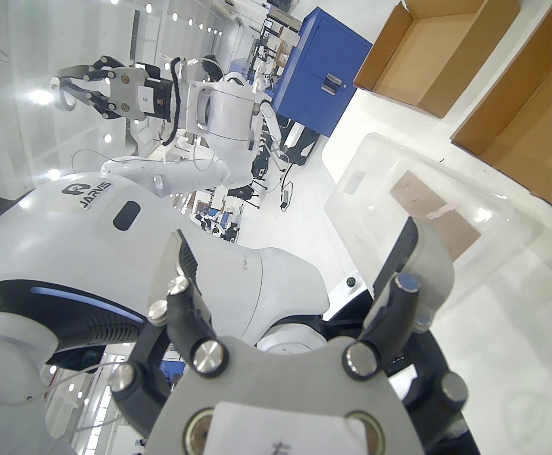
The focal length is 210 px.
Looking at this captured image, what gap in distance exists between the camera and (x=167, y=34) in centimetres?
469.7

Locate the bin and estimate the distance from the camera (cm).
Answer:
(374, 147), 42.4 cm

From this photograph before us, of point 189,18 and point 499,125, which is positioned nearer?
point 499,125

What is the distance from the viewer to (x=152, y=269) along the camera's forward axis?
1.015 feet

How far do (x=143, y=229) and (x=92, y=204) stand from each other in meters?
0.080

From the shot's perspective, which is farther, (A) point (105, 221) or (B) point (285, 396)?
(A) point (105, 221)

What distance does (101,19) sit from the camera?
3.141 meters

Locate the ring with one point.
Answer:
[63,103]

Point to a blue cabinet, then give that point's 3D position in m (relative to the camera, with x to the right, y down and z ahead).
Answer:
(318, 82), at (0.237, -0.872, 1.289)

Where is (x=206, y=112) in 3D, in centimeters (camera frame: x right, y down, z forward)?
(-12.6, -18.0, 33.9)

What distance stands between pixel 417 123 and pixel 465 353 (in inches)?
16.45

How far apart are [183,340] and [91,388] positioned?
5.941 metres

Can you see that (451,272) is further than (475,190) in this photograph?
No

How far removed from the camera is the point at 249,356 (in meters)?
0.056

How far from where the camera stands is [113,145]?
14.959 feet

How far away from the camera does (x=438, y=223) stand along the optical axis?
0.336 meters

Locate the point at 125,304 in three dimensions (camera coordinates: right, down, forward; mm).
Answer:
(-225, 122, 281)

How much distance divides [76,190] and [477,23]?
2.194 feet

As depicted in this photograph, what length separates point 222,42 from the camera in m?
5.916

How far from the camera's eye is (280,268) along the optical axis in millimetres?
480
